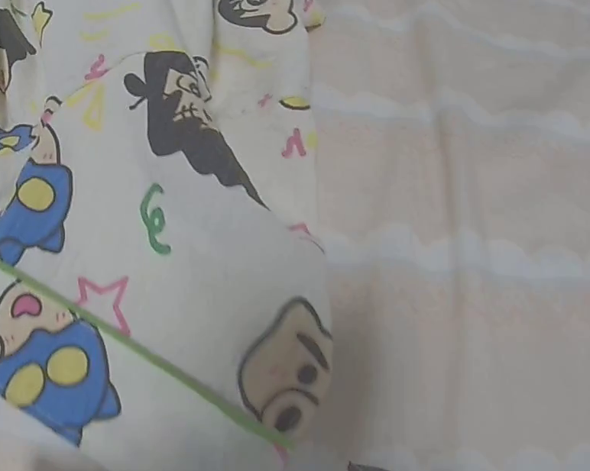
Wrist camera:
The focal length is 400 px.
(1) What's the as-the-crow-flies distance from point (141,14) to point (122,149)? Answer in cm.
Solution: ~5.6 centimetres.
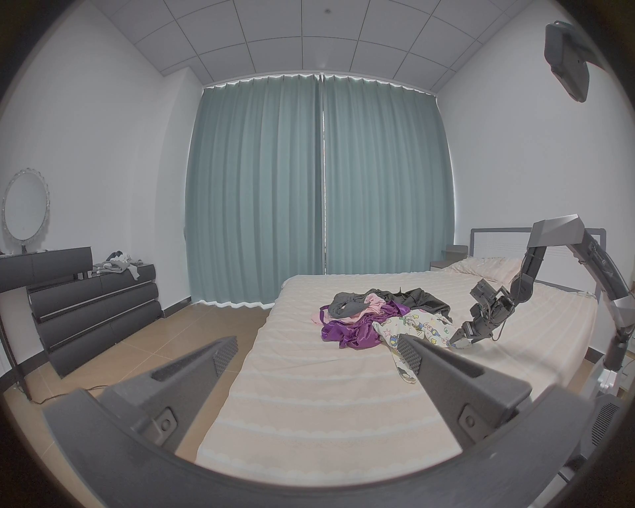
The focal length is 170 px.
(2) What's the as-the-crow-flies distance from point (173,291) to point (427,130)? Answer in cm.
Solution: ~361.5 centimetres.
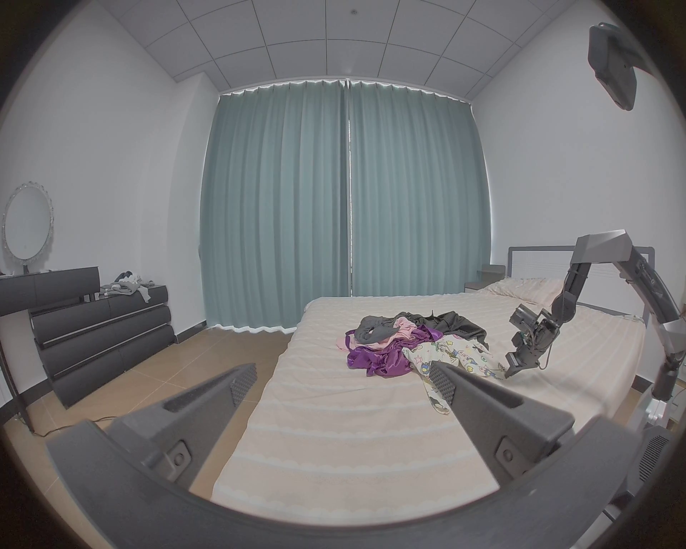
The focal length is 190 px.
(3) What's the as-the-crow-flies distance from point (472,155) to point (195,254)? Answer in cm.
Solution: ~337.0 centimetres.
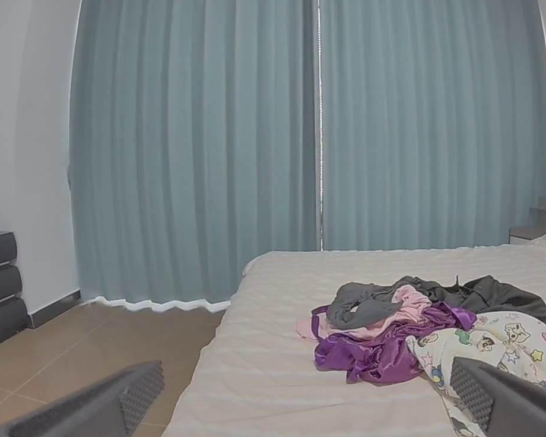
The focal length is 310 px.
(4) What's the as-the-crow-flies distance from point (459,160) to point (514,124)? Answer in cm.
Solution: ~52.3 centimetres.
